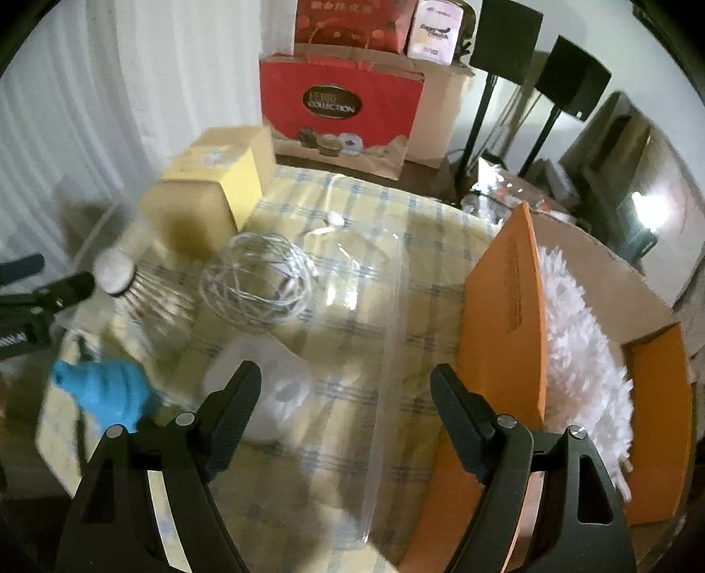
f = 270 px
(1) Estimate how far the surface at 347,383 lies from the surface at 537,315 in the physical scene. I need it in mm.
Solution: Roughly 119 mm.
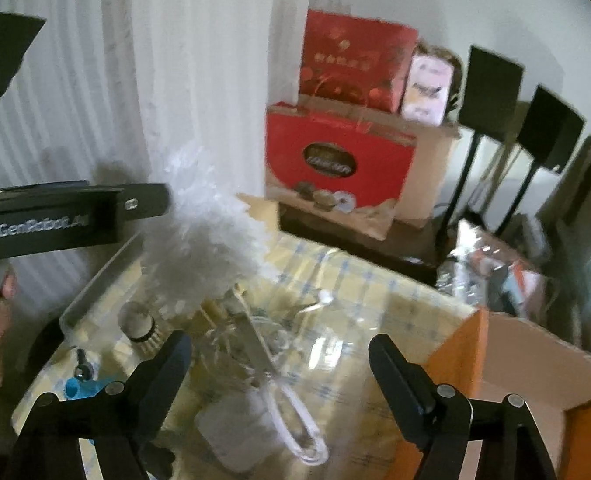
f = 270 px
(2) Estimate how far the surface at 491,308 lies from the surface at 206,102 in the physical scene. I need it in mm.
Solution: Roughly 651 mm.
